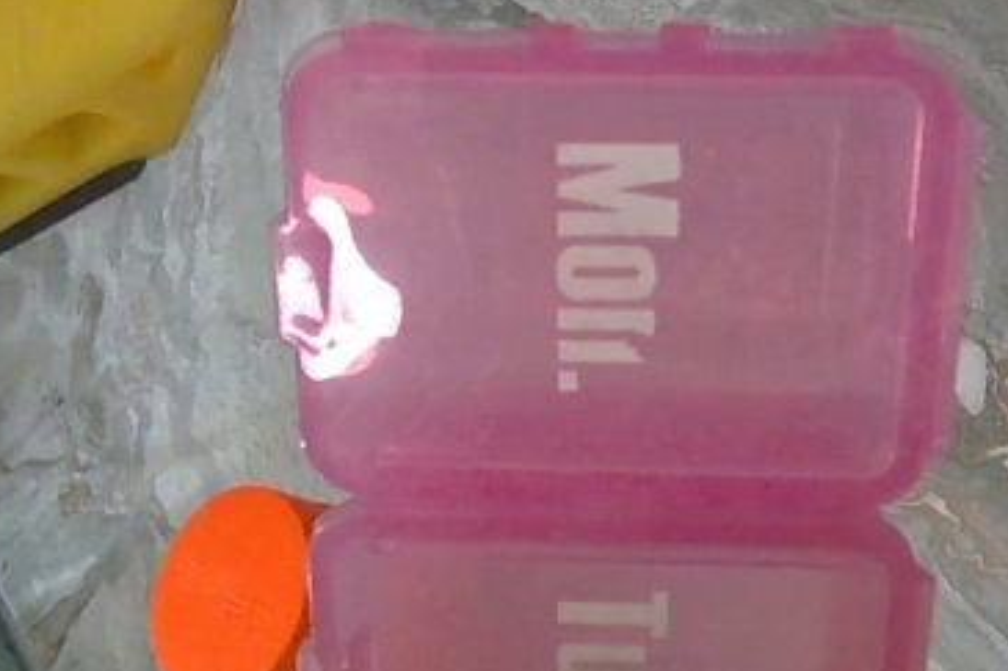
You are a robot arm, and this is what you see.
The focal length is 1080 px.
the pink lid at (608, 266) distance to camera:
0.06 m
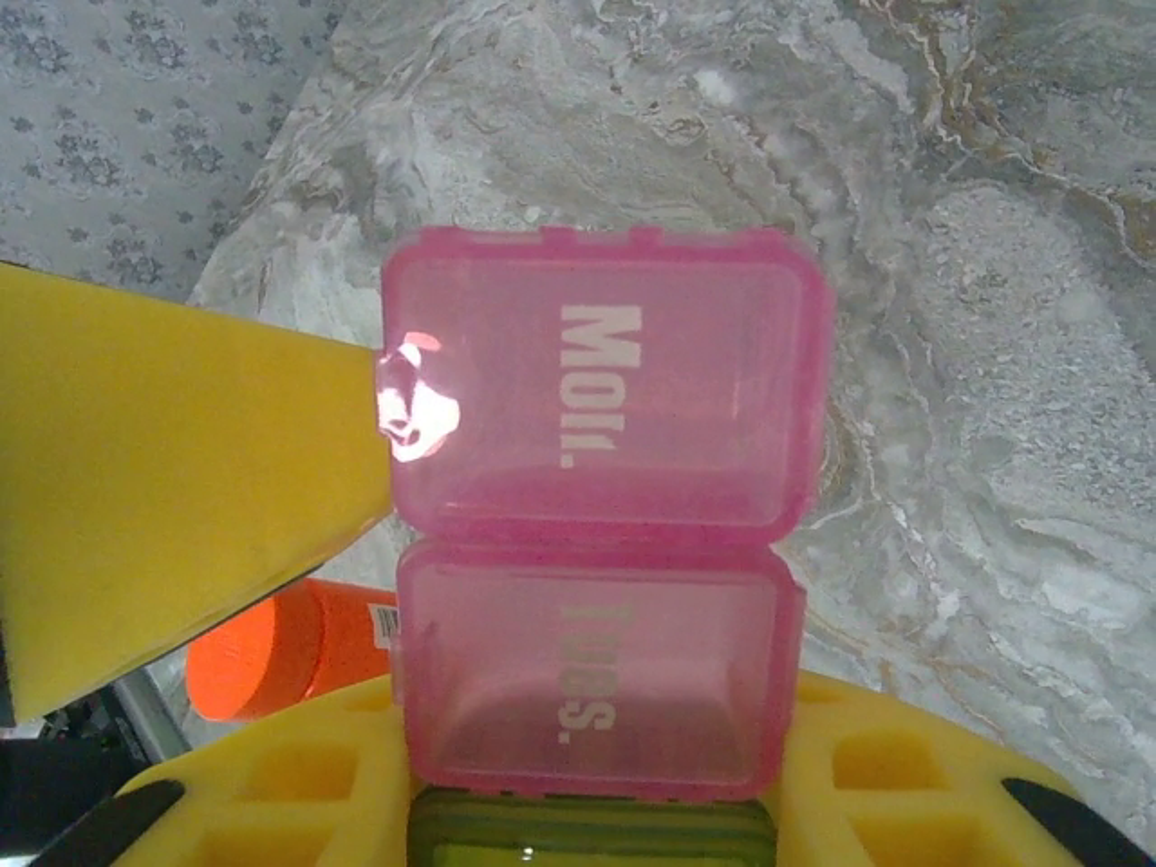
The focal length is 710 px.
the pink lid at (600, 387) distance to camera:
0.06 m
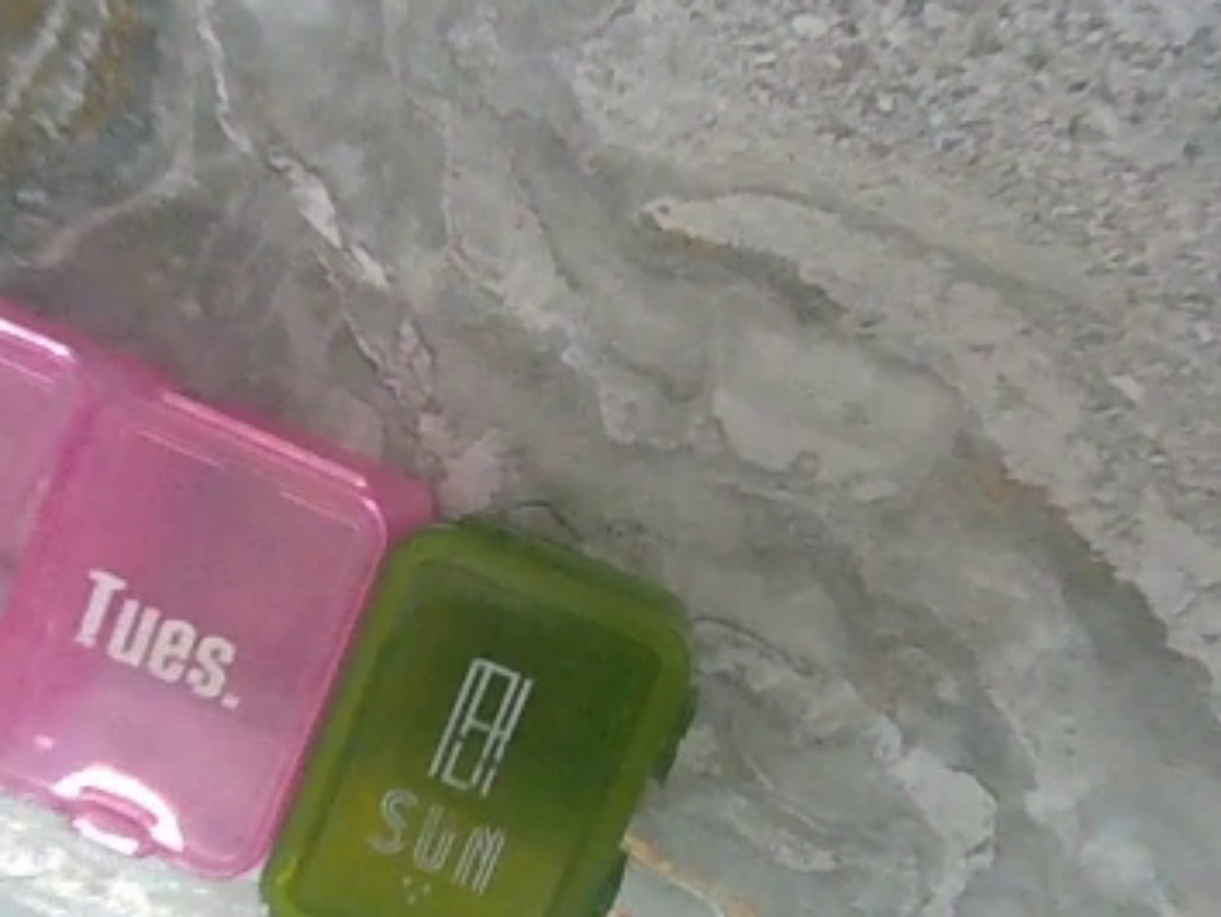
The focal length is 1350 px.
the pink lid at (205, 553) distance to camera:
0.12 m
